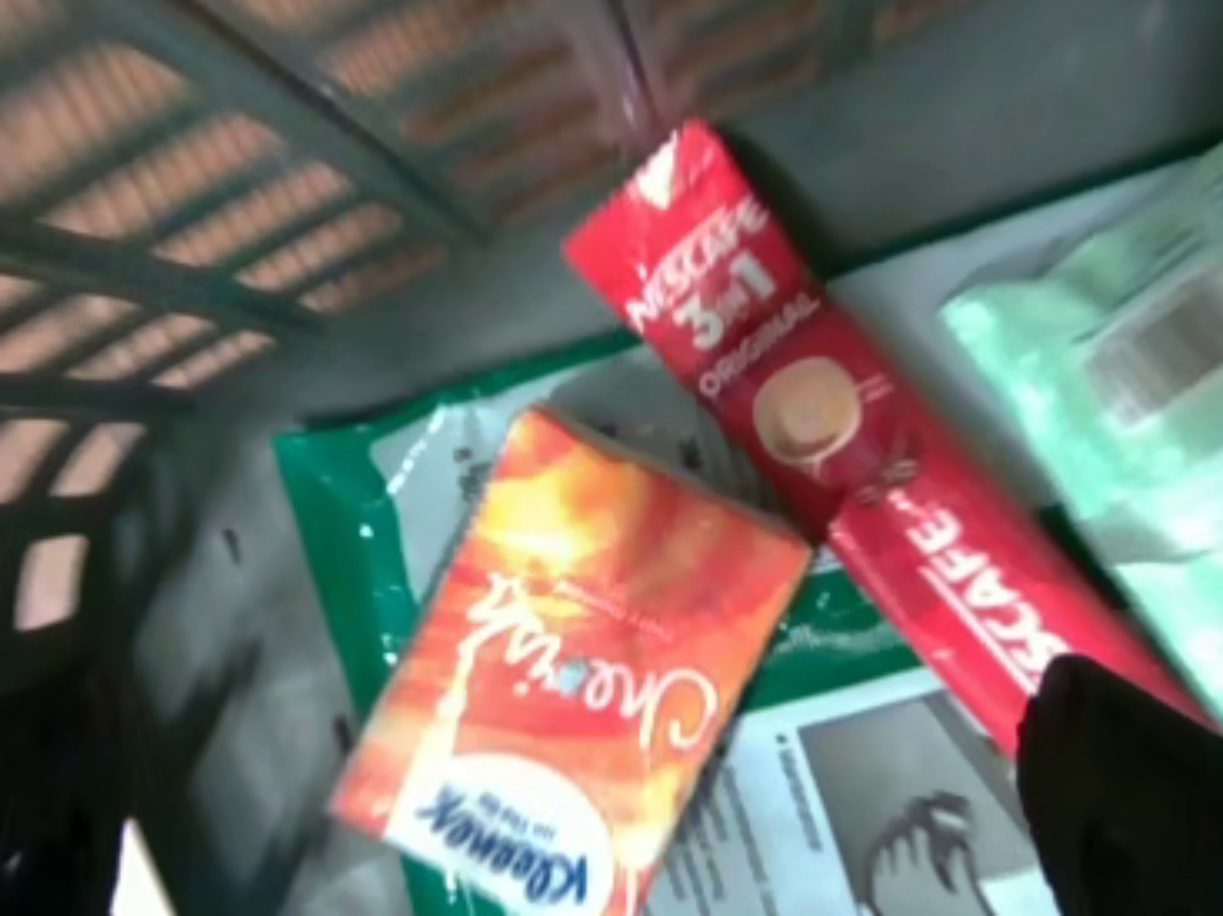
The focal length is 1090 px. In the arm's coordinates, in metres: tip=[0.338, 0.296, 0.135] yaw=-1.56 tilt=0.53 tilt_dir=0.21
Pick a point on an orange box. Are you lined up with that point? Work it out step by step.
Orange box: pixel (614, 591)
Going straight down, the gripper lands at: (615, 580)
Offset right in the image ≈ 0.000 m
Offset up in the image ≈ -0.002 m
Image right, in the arm's axes = (cos(yaw), sin(yaw)) = (cos(-1.56), sin(-1.56)) = (0.011, -1.000)
Image up, in the arm's axes = (-sin(yaw), cos(yaw)) = (1.000, 0.011)
Move = offset right * image right + offset up * image up = 0.000 * (0.011, -1.000) + (-0.002) * (1.000, 0.011) = (-0.002, 0.000) m
Goal = tip + move = (0.338, 0.296) + (-0.002, 0.000) = (0.336, 0.296) m
Length of the move = sqrt((-0.002)^2 + 0.000^2) = 0.002 m
Lined up (within 0.02 m)? 0.002 < 0.02, so yes
